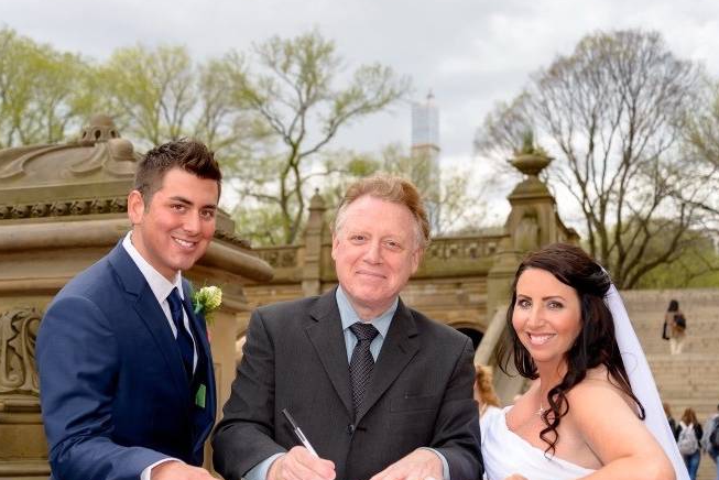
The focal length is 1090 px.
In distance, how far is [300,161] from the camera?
4290 cm

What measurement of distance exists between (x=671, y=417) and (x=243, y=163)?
95.8ft

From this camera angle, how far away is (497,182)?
139 feet

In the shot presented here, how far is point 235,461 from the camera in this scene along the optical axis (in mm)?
2985

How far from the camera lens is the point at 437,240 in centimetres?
3068

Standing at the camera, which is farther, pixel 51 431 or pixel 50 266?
pixel 50 266

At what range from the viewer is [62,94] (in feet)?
134

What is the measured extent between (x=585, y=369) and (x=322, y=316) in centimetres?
79

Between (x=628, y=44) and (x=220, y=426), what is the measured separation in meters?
39.1

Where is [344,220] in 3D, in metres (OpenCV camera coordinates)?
(-0.04, -0.06, 3.13)

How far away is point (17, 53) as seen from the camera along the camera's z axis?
1568 inches

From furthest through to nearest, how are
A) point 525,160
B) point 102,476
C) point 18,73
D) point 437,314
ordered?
point 18,73 > point 437,314 > point 525,160 > point 102,476

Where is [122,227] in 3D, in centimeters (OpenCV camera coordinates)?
(-105, -6, 483)

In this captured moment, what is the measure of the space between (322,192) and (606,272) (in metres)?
41.6

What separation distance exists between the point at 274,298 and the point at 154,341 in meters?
28.9

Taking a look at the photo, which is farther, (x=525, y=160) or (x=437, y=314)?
(x=437, y=314)

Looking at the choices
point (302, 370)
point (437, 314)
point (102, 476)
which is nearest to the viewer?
point (102, 476)

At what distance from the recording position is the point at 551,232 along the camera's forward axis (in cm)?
2356

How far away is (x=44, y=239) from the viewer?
16.4 ft

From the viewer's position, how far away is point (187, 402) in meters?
3.19

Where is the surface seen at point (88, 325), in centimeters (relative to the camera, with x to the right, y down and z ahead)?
(-72, 23, 291)

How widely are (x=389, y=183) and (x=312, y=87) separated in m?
40.1

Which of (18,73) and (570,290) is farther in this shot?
(18,73)
